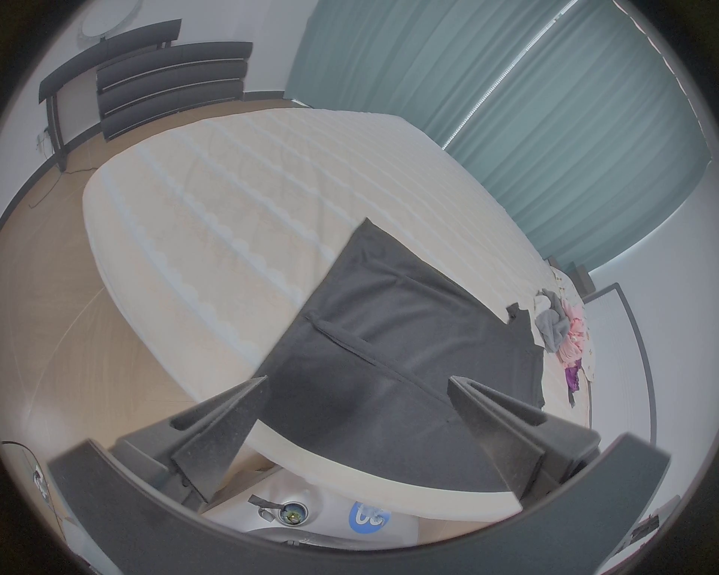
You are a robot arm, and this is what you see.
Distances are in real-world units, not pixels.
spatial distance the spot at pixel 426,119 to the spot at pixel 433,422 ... 172.7 cm
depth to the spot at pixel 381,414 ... 18.1 cm
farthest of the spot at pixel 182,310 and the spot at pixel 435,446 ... The spot at pixel 435,446
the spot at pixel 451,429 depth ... 20.5 cm
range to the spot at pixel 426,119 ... 111.1 cm
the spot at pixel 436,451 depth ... 18.4 cm
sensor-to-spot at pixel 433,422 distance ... 20.1 cm
